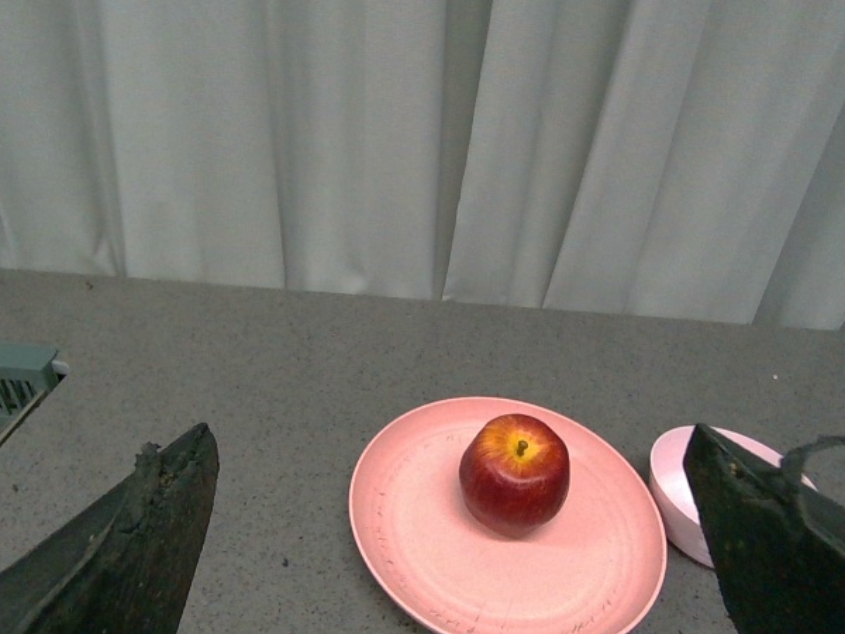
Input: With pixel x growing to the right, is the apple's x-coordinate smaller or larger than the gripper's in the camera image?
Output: Larger.
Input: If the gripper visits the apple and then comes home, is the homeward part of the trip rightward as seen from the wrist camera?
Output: No.
